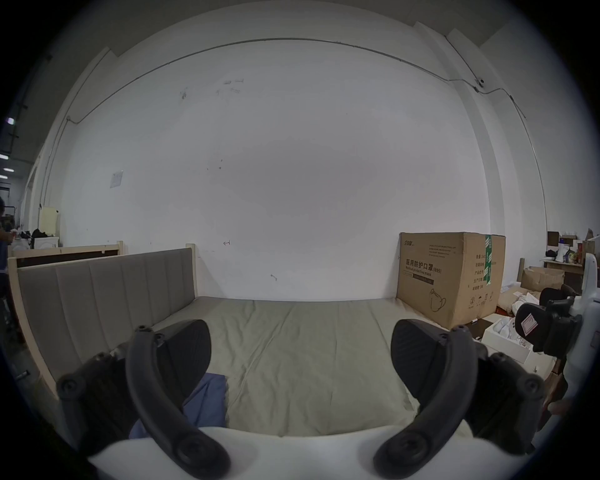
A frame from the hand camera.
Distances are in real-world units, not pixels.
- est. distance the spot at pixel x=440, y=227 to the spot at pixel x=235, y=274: 168.3 cm
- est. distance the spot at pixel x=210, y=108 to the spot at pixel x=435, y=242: 193.9 cm
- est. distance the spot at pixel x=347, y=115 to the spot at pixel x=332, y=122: 16.7 cm
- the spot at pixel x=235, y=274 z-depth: 116.8 cm
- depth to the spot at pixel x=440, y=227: 121.7 cm
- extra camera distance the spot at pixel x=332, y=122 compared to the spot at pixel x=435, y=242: 35.2 cm
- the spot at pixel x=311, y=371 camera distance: 48.6 cm
